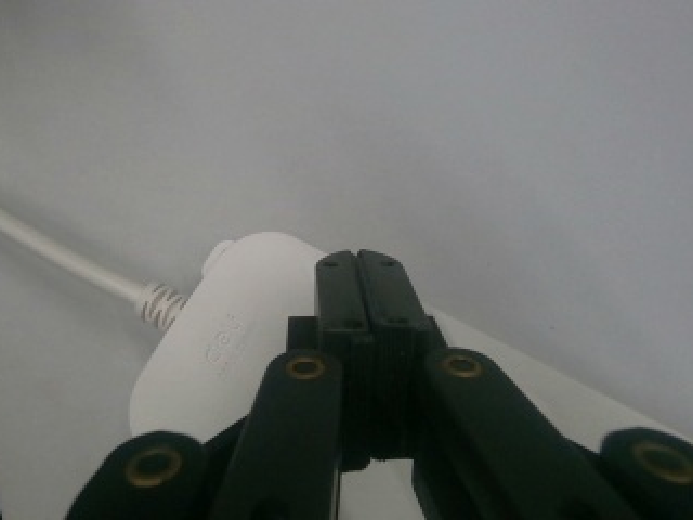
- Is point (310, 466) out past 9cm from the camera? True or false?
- false
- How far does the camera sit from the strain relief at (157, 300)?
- 13.4cm
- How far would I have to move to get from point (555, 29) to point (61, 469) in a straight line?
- 25.3cm
